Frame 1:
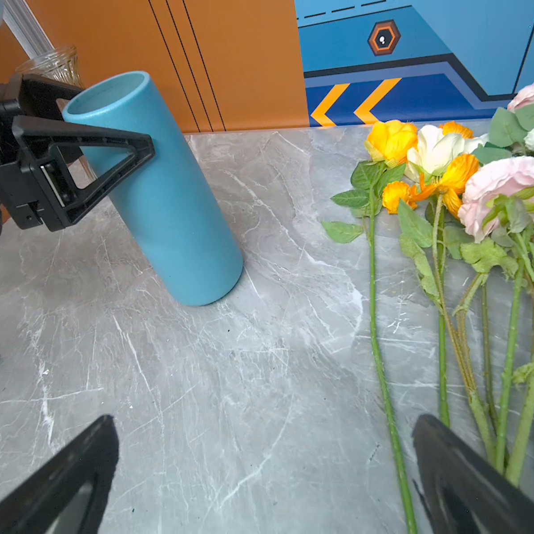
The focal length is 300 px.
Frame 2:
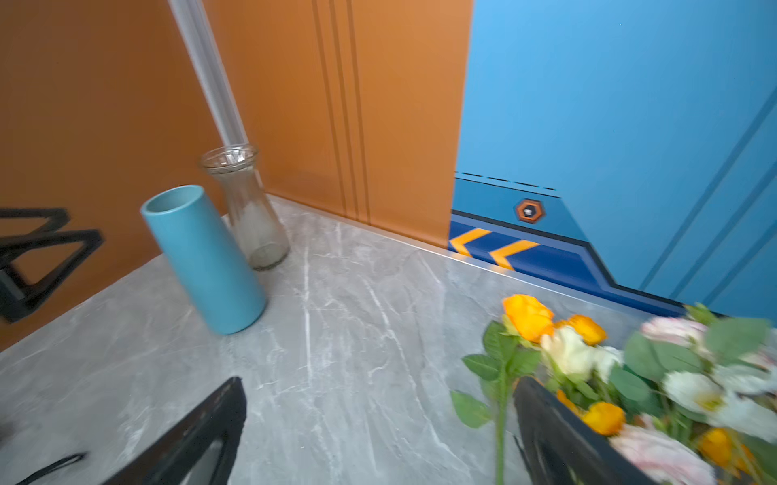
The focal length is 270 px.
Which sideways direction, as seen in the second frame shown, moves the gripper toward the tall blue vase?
left
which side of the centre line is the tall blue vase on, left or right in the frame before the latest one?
left
